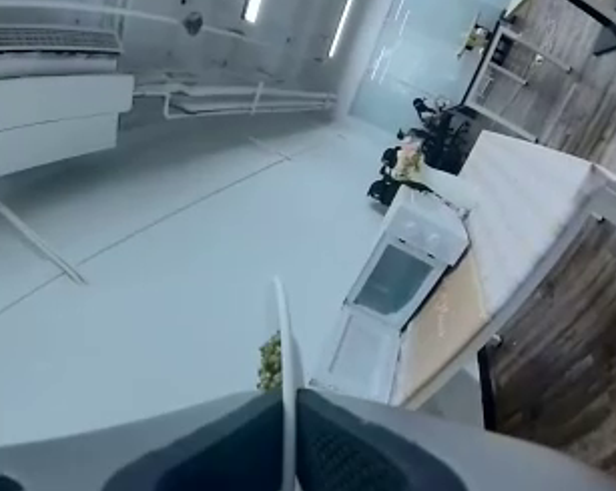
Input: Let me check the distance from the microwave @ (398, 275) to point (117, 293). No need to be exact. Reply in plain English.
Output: roughly 4 ft
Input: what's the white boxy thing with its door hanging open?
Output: it looks like a microwave or a small countertop oven.
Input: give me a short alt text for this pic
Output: a tilted wrist-camera view of a gripper holding a thin white object in a pale room with a table and wood-look flooring.
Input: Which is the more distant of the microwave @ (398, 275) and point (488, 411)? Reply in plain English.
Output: My answer is point (488, 411).
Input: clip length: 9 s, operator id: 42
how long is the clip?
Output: 9 s
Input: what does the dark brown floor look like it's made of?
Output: it looks like wood or wood-look planks.
